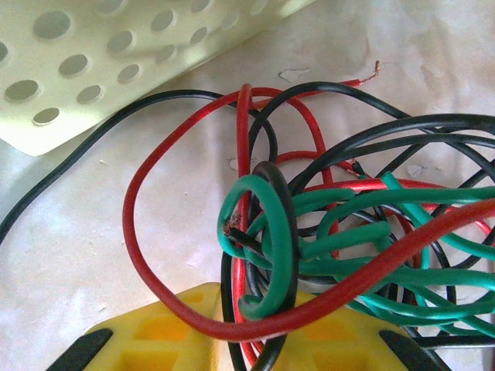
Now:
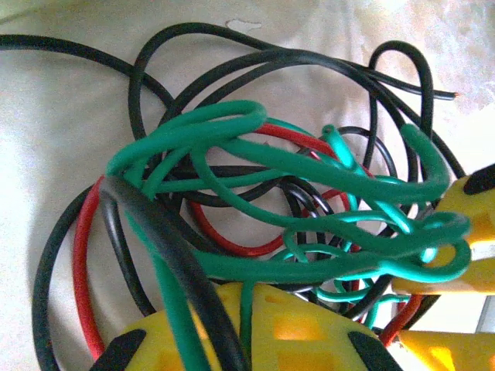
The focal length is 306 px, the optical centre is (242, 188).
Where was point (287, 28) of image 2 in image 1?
[336, 66]
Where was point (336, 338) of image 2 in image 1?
on the gripper
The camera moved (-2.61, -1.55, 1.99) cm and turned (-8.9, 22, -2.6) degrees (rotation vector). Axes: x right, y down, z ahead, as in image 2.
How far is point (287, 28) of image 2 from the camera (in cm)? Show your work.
Same point in image 1: (336, 66)
Lens distortion: small
Without the rotation = (336, 66) rotated by (8.9, -22, 2.6) degrees = (225, 16)
Shift in x = 225 - 287 = -62 px
Pixels from centre = 225 - 242 = -17 px
Depth = (focal length * move right - pixels from centre * move ahead) / shift = (306 * (-2.61) - (-17) * 1.99) / (-62) = (-798.66 - (-33.83)) / (-62) = -764.83 / (-62) = 12.3 cm
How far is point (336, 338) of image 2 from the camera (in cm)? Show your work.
Same point in image 1: it moves with the camera, so can't triangulate
Estimated depth ≈ 6.1 cm
